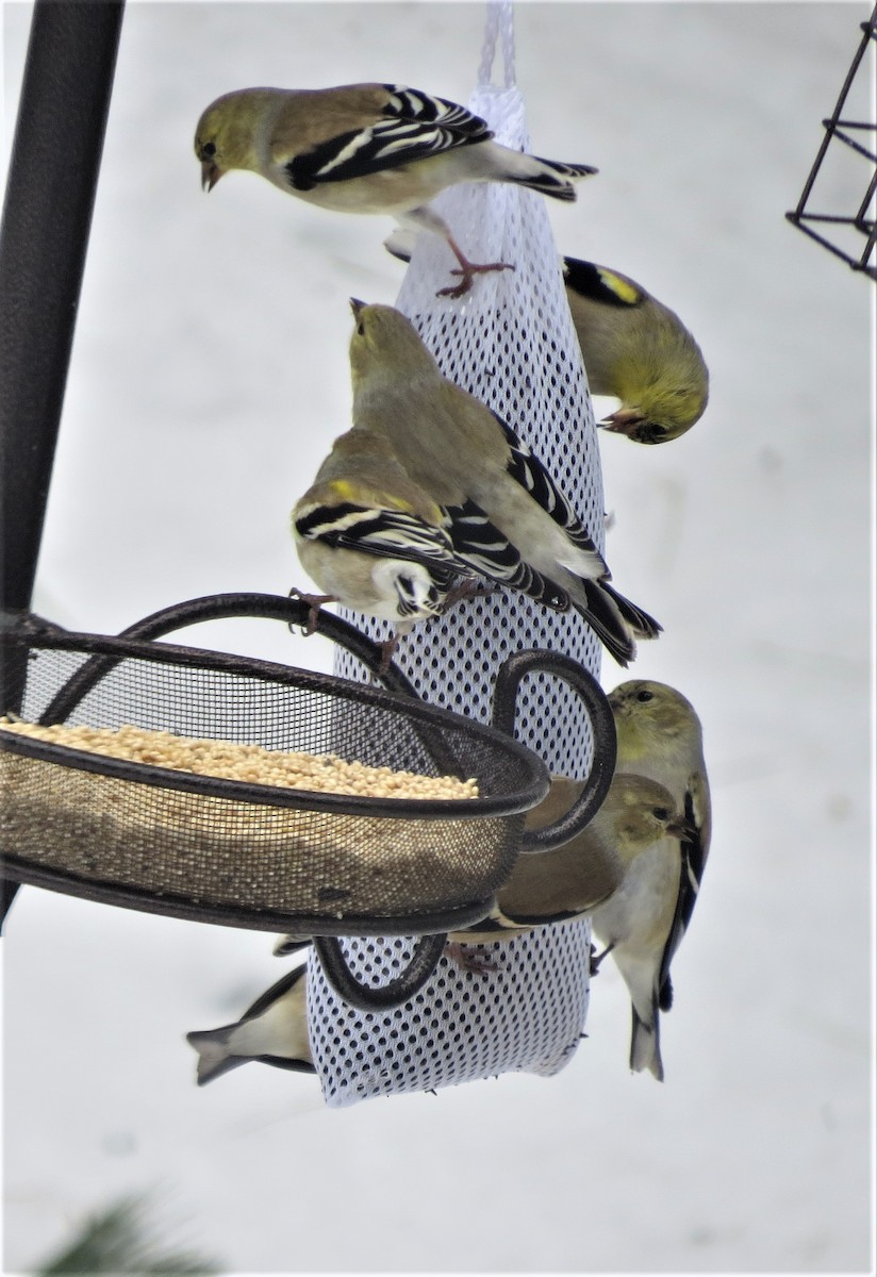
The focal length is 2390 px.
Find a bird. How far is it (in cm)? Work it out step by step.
Location: (371, 152)
Edge pixels: (199, 126), (575, 191)
Size in the image = sqrt((575 - 199)^2 + (191 - 126)^2) = 382 px
Physical size: about 10.8 cm
Depth = focal length * physical size / size in the image = 2390 * 10.8 / 382 = 67.6 cm
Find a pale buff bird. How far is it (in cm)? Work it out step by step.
Location: (663, 867)
Edge pixels: (644, 1066), (663, 683)
Size in the image = sqrt((663 - 644)^2 + (1066 - 683)^2) = 383 px
Physical size: about 12.9 cm
Depth = focal length * physical size / size in the image = 2390 * 12.9 / 383 = 80.5 cm
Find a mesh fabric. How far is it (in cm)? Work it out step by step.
Location: (476, 643)
Edge pixels: (453, 1079), (499, 6)
Size in the image = sqrt((499 - 453)^2 + (1079 - 6)^2) = 1074 px
Physical size: about 32.6 cm
Depth = focal length * physical size / size in the image = 2390 * 32.6 / 1074 = 72.5 cm
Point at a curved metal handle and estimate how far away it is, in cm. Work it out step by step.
Location: (225, 612)
Edge pixels: (64, 683), (376, 643)
Size in the image = sqrt((376 - 64)^2 + (683 - 643)^2) = 315 px
Physical size: about 8.8 cm
Depth = focal length * physical size / size in the image = 2390 * 8.8 / 315 = 66.8 cm
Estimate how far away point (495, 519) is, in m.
0.685
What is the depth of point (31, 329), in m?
0.637
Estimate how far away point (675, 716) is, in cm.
80.3
